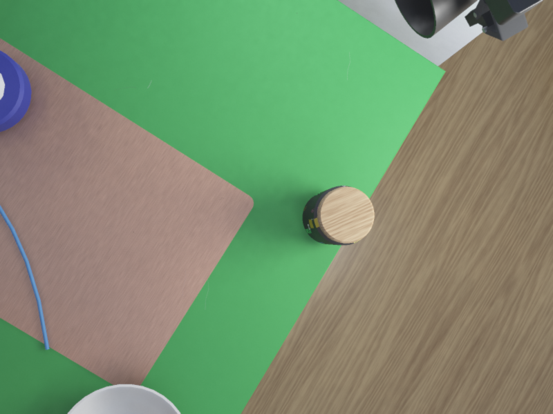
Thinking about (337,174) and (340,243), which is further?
(337,174)

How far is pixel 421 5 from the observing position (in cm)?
53.6

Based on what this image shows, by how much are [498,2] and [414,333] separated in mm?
1467

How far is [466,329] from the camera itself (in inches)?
69.47

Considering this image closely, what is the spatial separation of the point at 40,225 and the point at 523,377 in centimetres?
162.4

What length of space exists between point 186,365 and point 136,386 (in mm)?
81

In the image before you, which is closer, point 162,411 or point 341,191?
point 341,191

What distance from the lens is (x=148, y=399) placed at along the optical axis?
716 millimetres

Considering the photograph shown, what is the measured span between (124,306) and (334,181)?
337mm

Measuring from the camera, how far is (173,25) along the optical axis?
0.764m

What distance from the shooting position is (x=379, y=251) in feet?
5.732

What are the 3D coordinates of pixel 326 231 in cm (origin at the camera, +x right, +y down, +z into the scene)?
(6.0, 2.9, 65.3)

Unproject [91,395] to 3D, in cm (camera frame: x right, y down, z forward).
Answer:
(-22.9, 23.3, 67.3)

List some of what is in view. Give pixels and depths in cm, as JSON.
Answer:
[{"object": "jar", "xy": [339, 216], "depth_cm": 65.6}]

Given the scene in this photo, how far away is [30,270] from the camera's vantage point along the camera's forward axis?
0.721 m

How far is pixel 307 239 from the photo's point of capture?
2.520 ft

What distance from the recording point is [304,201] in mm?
770

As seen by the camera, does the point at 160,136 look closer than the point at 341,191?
No
